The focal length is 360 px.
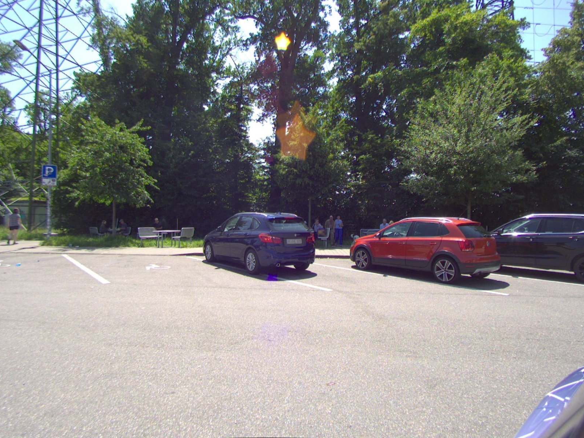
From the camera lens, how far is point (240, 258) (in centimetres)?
974

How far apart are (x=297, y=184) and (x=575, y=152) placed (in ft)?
47.7

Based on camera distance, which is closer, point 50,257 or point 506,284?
point 506,284

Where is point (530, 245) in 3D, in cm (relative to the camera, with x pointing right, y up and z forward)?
(612, -66, 977)

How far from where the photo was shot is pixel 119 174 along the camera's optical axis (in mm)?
17448

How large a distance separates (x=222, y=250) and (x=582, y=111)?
24265 millimetres

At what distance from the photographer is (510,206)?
21258 millimetres

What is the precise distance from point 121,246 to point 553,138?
2423cm

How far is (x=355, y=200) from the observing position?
25.1m

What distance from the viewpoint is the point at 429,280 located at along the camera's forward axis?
28.5 ft

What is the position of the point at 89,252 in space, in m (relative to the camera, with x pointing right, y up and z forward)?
(-7.79, -1.23, 13.47)

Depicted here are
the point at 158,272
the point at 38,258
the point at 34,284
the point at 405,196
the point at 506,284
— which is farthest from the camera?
the point at 405,196

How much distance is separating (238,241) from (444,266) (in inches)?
202

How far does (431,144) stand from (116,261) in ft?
52.5

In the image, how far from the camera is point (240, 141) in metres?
27.0

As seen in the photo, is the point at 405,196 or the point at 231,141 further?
the point at 231,141

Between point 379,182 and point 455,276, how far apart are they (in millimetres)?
16965

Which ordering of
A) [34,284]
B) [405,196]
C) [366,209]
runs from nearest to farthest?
[34,284] → [405,196] → [366,209]

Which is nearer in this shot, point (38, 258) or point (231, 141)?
point (38, 258)

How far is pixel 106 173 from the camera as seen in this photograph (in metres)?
17.5

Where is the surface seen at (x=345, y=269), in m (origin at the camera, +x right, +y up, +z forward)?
(1.48, -1.35, 10.30)

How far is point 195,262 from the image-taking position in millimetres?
11261

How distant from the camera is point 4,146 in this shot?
168 ft
